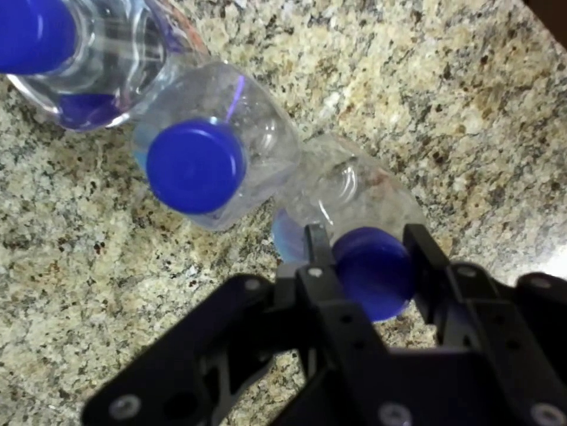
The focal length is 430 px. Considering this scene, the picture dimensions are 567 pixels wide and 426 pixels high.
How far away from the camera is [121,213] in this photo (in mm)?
325

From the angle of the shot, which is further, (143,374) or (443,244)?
(443,244)

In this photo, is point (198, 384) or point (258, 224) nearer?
point (198, 384)

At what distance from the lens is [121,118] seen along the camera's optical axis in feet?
0.596

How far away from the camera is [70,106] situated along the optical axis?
165 mm

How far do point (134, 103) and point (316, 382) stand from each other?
138 millimetres

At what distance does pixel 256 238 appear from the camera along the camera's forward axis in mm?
330

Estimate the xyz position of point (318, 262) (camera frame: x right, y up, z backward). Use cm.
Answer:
(1.1, -1.5, -13.3)

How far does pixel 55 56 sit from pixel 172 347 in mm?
98

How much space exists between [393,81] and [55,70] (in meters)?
0.224

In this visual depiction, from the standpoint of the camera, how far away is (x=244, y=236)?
0.330m

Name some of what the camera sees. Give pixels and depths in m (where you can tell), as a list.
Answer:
- worktop (28, 283): 0.340 m
- held bottle (349, 198)

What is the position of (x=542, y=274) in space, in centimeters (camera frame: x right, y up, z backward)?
(7.4, -1.8, -12.2)

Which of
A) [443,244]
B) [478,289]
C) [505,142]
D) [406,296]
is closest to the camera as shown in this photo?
[478,289]

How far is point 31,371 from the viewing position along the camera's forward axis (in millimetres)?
360

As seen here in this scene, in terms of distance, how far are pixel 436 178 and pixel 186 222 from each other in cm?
18.8

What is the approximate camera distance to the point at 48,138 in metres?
0.311

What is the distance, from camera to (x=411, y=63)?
0.975 ft
